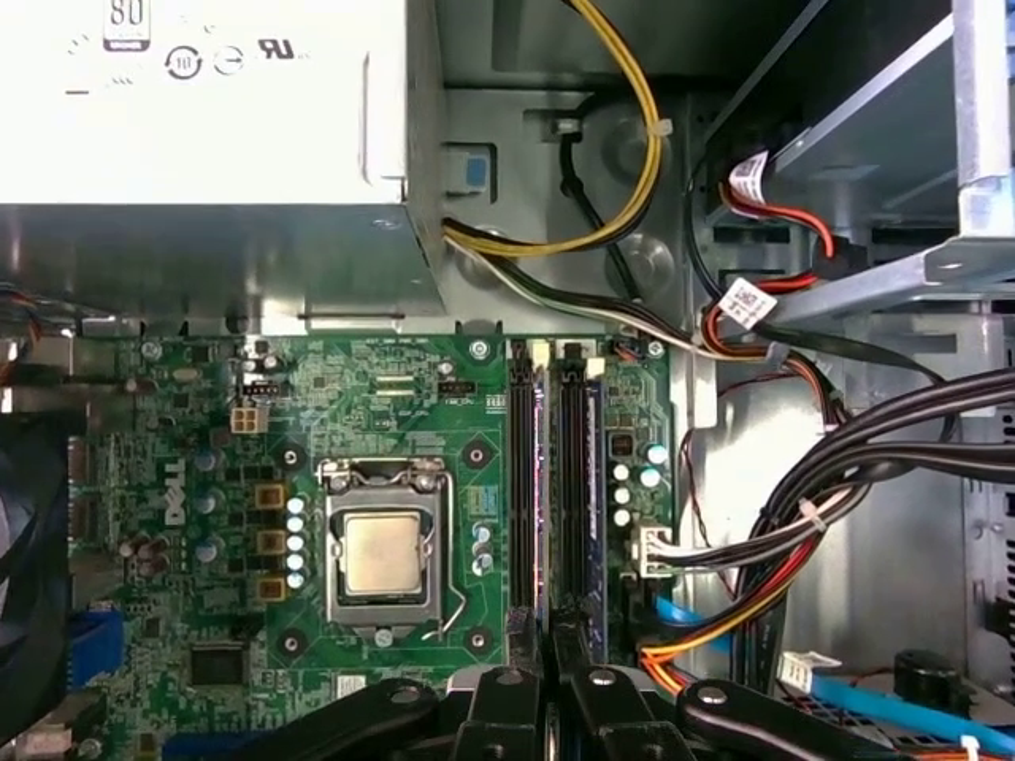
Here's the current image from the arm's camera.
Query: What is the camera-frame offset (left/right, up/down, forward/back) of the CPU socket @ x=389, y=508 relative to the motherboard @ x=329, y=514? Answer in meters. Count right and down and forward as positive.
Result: (0.024, -0.002, 0.002)
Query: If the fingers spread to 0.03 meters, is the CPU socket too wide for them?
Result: yes
